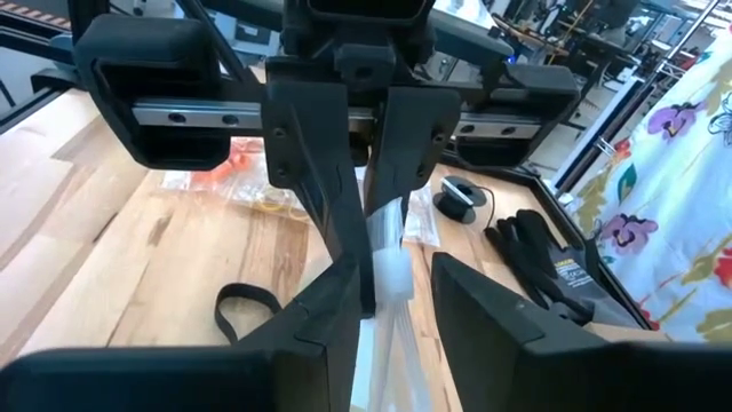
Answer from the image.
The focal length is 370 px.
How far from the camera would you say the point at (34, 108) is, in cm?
About 41.5 centimeters.
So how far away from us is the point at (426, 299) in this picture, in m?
About 0.385 meters.
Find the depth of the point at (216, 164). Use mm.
About 170 millimeters.
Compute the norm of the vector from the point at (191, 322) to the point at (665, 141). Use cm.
About 155.8 centimeters.
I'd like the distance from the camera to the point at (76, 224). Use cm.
About 31.7 centimeters.
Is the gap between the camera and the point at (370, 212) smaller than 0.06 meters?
No.
